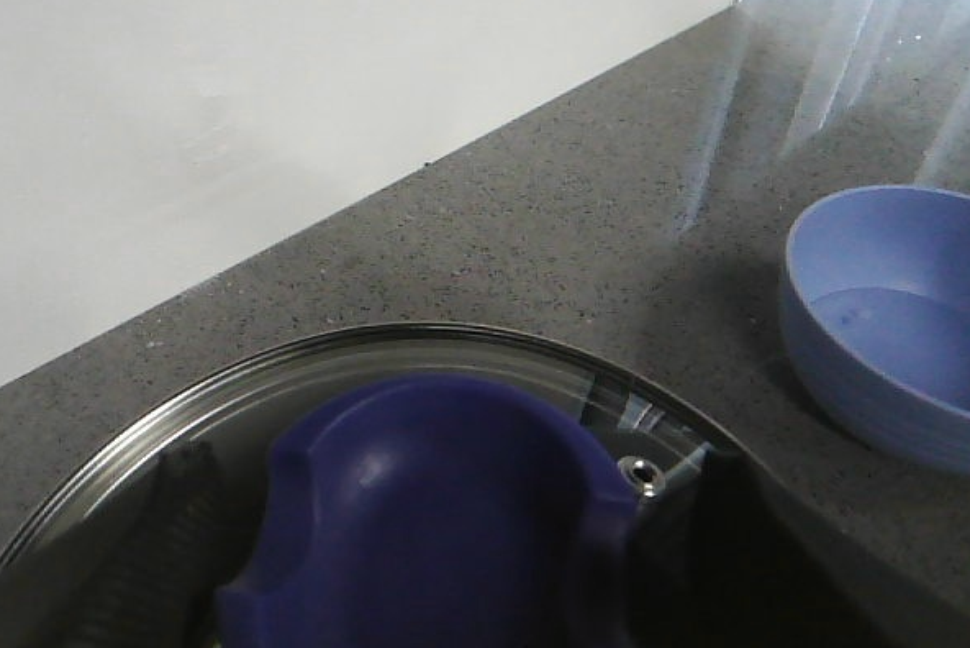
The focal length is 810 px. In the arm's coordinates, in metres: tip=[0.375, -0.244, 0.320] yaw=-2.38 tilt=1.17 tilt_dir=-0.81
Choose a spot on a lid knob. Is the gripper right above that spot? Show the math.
Lid knob: pixel (431, 543)
Where the gripper would land: (459, 510)
Error right in the picture: about -0.003 m
Error up in the picture: about -0.005 m
Picture right, in the arm's axes = (cos(yaw), sin(yaw)) = (cos(-2.38), sin(-2.38)) = (-0.724, -0.690)
Picture up, in the arm's axes = (-sin(yaw), cos(yaw)) = (0.690, -0.724)
Move = error right * picture right + error up * picture up = -0.003 * (-0.724, -0.690) + (-0.005) * (0.690, -0.724) = (-0.001, 0.006) m
Target = tip + move = (0.375, -0.244) + (-0.001, 0.006) = (0.374, -0.238) m
Length of the move = sqrt((-0.001)^2 + 0.006^2) = 0.006 m
Lined up (within 0.02 m)? 0.006 < 0.02, so yes
